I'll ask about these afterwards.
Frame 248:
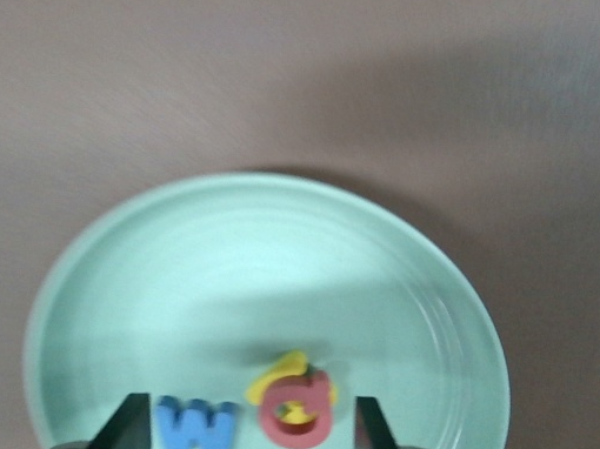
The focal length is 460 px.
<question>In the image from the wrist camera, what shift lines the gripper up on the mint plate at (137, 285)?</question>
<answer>2.1 inches to the left / 1.8 inches up</answer>
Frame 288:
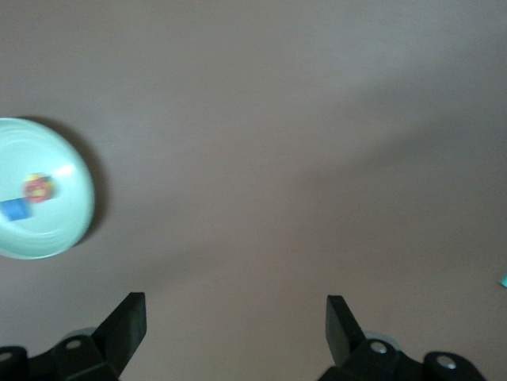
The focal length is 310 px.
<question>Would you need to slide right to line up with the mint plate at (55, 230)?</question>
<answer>No</answer>
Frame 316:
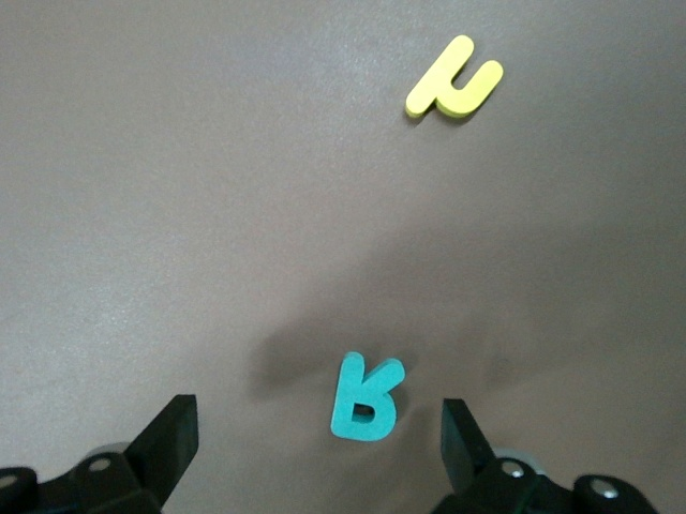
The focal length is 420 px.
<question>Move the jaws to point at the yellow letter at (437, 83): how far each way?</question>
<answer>1.8 inches to the right / 5.1 inches up</answer>
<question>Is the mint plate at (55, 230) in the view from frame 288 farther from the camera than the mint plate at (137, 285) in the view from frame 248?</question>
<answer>Yes</answer>
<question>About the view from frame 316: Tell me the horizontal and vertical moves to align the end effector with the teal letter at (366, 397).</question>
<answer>0.7 inches to the right / 0.4 inches up</answer>
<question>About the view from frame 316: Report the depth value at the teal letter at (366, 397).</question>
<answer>6.4 inches</answer>
